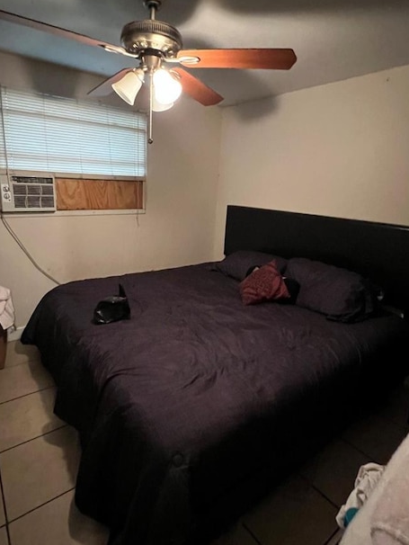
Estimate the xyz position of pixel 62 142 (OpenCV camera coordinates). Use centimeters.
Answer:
(-124, -114, 253)

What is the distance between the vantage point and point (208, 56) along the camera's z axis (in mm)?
1370

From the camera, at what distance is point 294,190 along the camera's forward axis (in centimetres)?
287

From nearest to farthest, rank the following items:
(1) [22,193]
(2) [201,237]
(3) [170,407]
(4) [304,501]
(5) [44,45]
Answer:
(3) [170,407] → (4) [304,501] → (5) [44,45] → (1) [22,193] → (2) [201,237]

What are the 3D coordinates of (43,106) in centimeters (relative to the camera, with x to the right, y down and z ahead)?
(-134, -138, 238)

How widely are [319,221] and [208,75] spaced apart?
60.3 inches

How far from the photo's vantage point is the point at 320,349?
1.70 metres

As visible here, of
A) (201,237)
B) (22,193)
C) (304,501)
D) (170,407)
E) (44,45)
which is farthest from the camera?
(201,237)

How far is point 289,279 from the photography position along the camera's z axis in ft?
8.12

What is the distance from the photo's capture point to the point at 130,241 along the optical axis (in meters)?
3.15

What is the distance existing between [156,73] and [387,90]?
1.76 m

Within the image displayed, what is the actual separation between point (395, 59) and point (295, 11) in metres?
0.97

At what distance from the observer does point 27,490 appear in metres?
1.50

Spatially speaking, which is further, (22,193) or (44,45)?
(22,193)

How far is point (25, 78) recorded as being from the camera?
7.42ft

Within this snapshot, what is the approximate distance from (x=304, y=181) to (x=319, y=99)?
26.8 inches

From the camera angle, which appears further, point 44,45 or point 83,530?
point 44,45

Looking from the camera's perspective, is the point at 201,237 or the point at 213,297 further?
the point at 201,237

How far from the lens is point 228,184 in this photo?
3.50 meters

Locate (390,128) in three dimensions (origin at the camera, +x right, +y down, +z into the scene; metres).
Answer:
(1.35, -1.06, 2.22)

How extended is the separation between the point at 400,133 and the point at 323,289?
1240mm

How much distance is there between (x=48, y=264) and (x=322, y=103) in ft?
9.14

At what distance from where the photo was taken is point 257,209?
3165 millimetres
